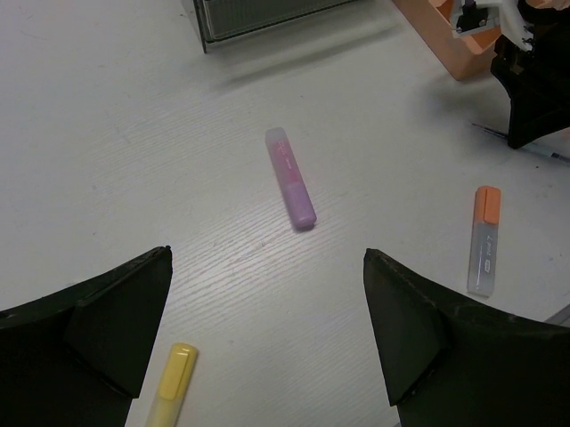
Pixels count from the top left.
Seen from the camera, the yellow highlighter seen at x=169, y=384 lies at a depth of 29.6 cm.
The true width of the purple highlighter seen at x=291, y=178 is 2.3 cm.
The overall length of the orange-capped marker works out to 11.5 cm.
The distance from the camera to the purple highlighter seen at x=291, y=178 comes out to 36.4 cm.
